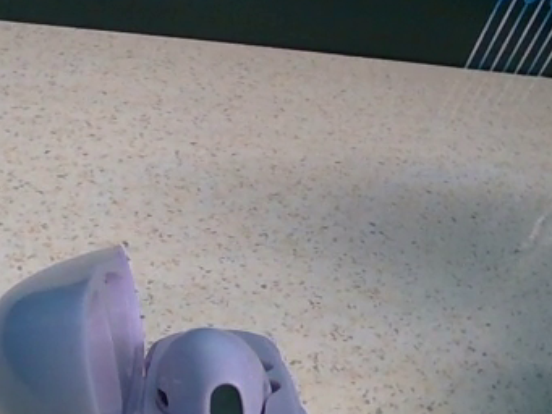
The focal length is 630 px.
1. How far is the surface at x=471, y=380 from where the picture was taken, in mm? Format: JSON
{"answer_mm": 342}
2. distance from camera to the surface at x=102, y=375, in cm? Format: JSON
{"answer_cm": 6.7}
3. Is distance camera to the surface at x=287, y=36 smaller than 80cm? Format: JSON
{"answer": true}
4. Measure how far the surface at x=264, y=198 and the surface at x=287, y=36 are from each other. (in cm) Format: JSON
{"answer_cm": 25.4}
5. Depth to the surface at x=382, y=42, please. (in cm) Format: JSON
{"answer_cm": 66.0}
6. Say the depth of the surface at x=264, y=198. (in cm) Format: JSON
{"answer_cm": 41.5}
